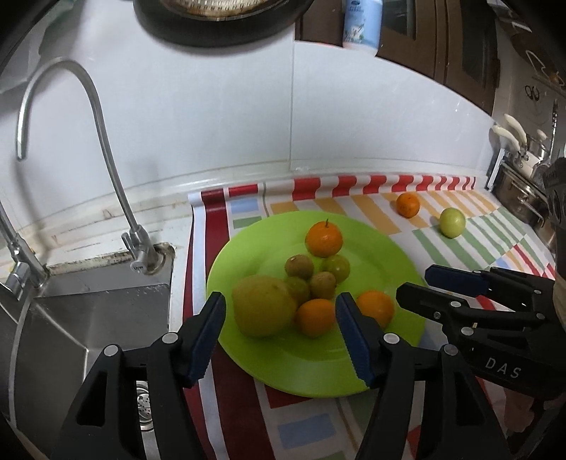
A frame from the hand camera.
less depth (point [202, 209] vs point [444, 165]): Point [202, 209].
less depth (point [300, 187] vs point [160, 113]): Point [160, 113].
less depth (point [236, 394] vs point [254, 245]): Point [236, 394].
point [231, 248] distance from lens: 233 mm.
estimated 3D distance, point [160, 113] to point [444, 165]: 589 mm.
